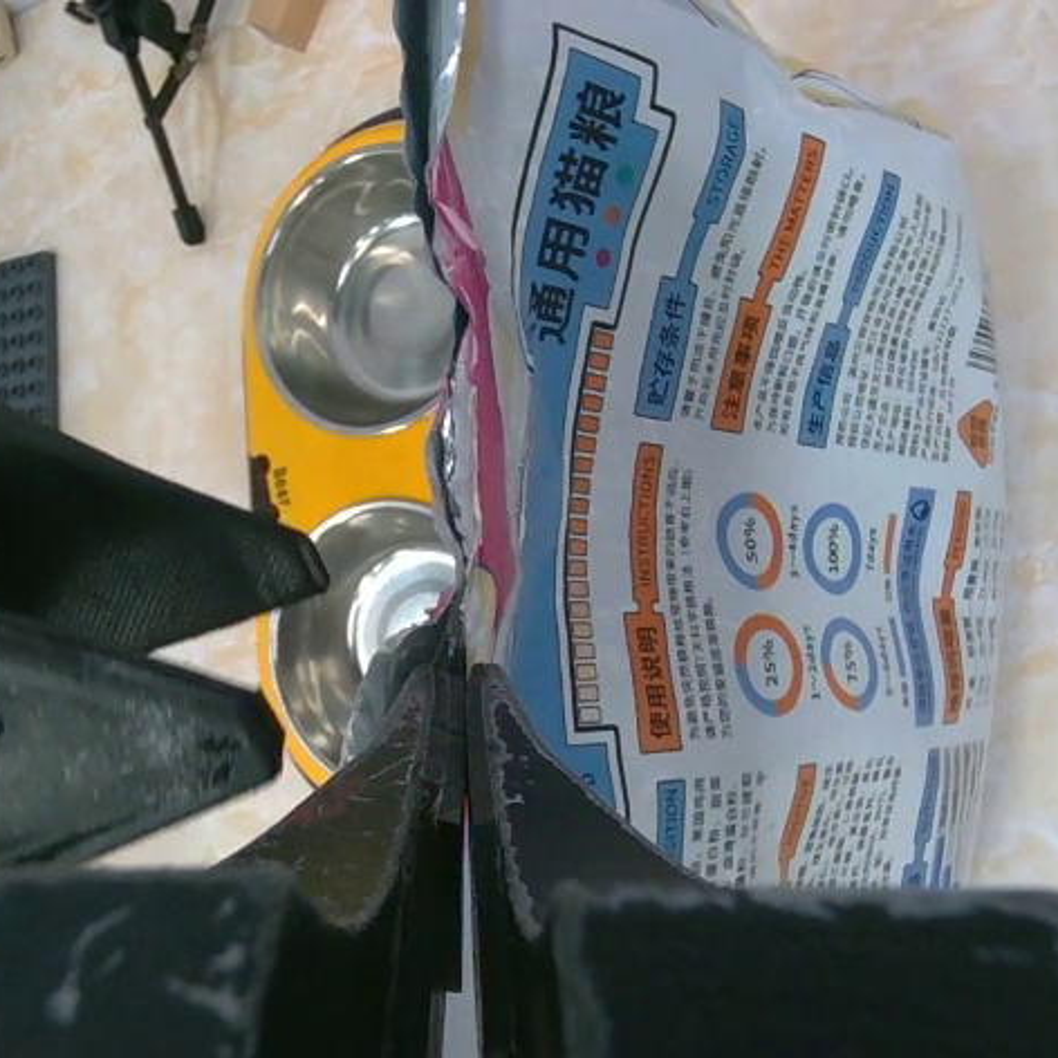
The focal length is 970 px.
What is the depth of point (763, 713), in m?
0.230
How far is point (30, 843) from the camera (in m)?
0.129
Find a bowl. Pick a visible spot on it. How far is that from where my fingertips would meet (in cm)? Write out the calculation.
Where the fingertips would meet: pixel (463, 679), depth ≈ 14.9 cm
Bowl: pixel (353, 297), depth ≈ 50.7 cm
Ahead = object depth - fingertip depth = 50.7 - 14.9 = 35.8 cm
Right of the fingertips ≈ -6.7 cm
Down from the fingertips ≈ -15.0 cm
Distance = √(ahead² + right² + down²) = √(35.8² + (-6.7)² + (-15.0)²) = 39.4 cm
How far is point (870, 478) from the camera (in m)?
0.273
